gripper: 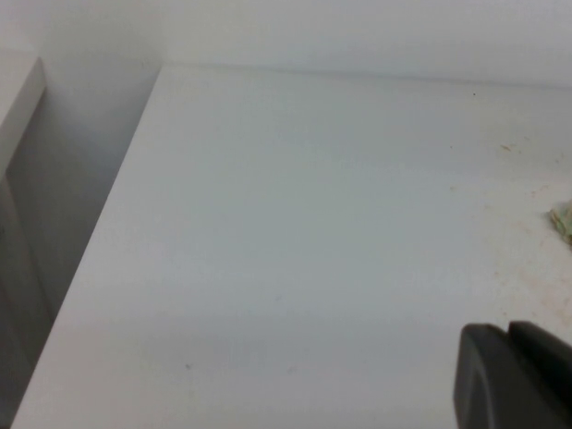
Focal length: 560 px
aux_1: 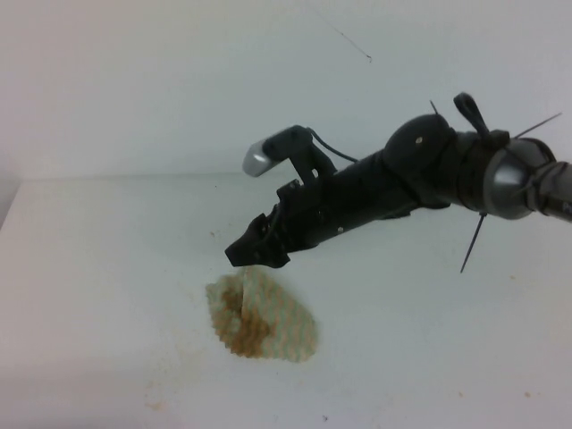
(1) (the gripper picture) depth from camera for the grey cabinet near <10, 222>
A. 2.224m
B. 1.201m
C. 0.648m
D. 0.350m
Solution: C.
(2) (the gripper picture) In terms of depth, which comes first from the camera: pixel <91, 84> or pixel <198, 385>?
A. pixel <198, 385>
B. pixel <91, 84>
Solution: A.
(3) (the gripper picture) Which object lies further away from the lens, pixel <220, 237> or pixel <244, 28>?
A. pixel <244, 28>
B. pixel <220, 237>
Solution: A.
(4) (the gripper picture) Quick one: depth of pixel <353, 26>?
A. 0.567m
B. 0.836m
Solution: A.
